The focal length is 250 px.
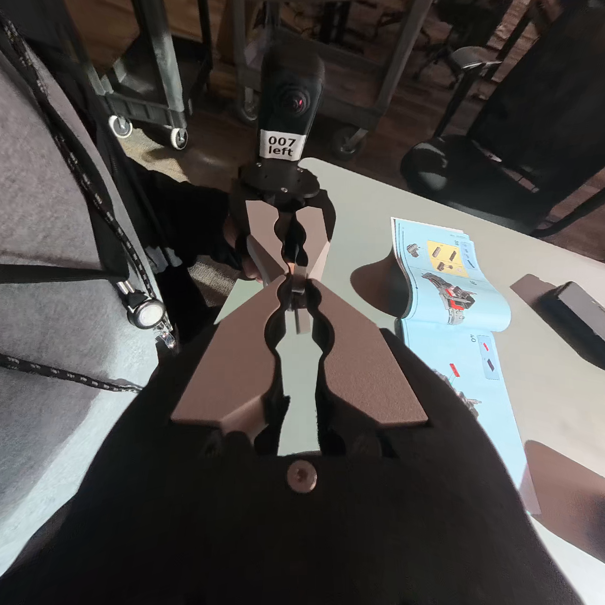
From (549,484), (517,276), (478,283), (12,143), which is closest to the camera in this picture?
(12,143)

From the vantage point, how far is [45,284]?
164 millimetres

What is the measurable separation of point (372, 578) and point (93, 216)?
25.1 cm

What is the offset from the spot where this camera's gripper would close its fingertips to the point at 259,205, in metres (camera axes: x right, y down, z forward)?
(-0.033, -0.064, 0.054)

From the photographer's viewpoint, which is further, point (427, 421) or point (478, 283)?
point (478, 283)

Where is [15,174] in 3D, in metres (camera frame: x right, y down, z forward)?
(-0.162, -0.073, 0.144)

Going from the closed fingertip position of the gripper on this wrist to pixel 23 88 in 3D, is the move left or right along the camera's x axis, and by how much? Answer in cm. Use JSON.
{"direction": "left", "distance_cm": 16.5}

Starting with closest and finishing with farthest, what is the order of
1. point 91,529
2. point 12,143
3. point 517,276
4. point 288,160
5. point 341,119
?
point 91,529, point 12,143, point 288,160, point 517,276, point 341,119

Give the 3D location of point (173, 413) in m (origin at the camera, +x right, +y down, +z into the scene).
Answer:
(-0.033, 0.029, 0.065)

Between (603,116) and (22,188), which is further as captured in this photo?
(603,116)

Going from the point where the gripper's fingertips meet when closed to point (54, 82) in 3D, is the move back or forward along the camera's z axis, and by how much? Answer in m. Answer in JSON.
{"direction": "forward", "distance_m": 0.022}

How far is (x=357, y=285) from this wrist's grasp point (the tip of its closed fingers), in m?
0.202

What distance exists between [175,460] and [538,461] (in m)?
0.388

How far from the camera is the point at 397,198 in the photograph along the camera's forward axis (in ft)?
1.410

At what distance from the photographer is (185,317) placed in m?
0.378

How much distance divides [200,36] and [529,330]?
2861mm

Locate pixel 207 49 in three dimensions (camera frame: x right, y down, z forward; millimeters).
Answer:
(-594, -1577, 1581)

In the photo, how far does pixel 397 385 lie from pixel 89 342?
232 millimetres

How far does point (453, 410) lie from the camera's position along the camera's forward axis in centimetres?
6.8

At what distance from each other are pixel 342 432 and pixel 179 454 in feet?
0.139

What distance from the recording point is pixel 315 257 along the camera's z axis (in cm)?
18.6

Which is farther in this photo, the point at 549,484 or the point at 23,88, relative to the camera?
the point at 549,484

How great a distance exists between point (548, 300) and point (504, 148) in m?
1.017

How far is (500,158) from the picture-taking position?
1.054 metres

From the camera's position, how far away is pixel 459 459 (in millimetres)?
58

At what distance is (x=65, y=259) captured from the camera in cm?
17.2

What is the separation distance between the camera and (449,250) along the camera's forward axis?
1.296 ft
